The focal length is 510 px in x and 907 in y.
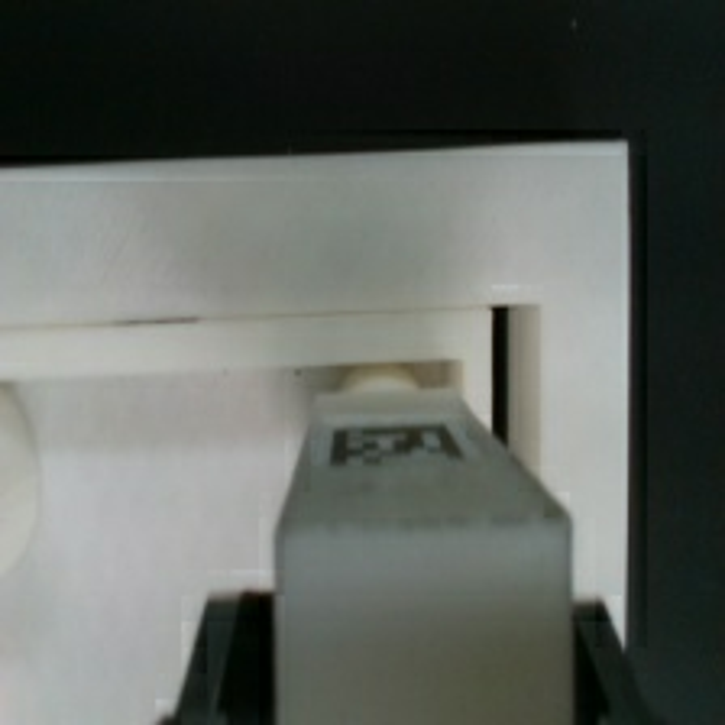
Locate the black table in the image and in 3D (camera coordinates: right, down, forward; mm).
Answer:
(325, 66), at (-12, -46, 143)

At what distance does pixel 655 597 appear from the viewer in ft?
0.50

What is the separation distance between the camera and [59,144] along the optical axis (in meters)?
0.14

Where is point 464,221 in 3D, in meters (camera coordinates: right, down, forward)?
(0.022, -0.018, 0.118)

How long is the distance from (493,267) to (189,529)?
96 mm

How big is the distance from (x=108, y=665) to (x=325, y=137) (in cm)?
10.8

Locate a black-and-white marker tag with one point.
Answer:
(406, 448)

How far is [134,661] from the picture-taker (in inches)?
6.00

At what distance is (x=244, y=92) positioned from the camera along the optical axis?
0.14 meters

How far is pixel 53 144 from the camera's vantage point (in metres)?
0.14

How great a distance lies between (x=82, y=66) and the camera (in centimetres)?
14.3

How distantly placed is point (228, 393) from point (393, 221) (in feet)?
0.19

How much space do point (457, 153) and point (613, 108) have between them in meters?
0.06

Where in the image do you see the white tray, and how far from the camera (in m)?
[195,228], 0.119 m

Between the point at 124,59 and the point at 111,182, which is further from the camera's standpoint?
the point at 124,59

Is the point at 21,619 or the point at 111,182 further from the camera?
the point at 21,619

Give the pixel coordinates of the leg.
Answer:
[406,558]

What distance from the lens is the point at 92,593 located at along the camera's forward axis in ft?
0.49

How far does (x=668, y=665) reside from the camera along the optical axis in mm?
152

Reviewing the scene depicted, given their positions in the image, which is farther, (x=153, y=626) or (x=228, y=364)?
(x=153, y=626)

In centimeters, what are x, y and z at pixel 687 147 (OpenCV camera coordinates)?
(9.0, -3.3, 14.4)
